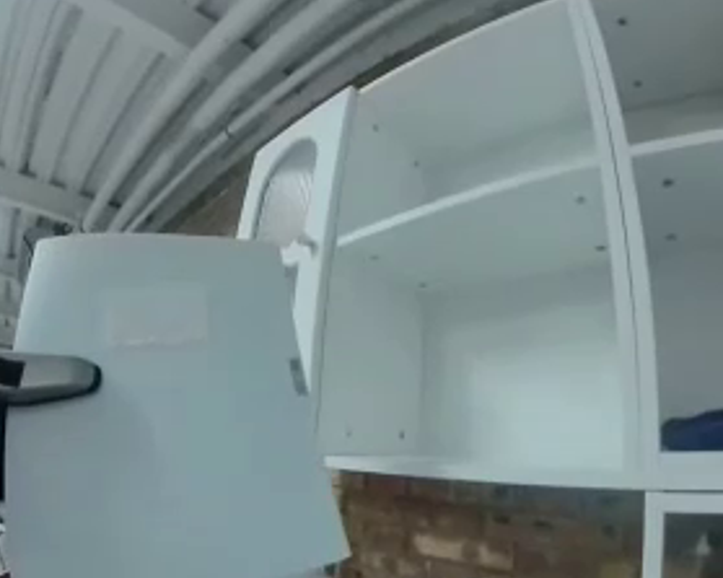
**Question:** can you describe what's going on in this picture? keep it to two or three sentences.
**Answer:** a pale, flat-faced object is held up on the left, with a dark-tipped gripper finger at the edge of the view. behind it is a white wall cabinet with an open door and mostly empty shelves. there's brick wall below the cabinet and white pipes along the ceiling.

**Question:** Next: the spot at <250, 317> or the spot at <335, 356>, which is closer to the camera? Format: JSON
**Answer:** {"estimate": "spot at <250, 317>"}

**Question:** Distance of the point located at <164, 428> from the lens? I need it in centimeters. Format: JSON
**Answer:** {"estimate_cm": 27.8}

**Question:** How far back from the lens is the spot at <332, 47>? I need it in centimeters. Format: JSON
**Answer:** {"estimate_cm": 134.1}

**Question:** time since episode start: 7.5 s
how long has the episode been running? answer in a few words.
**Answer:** 7.5 seconds

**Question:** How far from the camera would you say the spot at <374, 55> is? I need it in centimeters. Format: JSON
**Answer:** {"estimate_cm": 142.2}

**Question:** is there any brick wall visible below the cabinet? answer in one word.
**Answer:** yes

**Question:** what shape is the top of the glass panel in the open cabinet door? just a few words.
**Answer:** rounded, like an arch

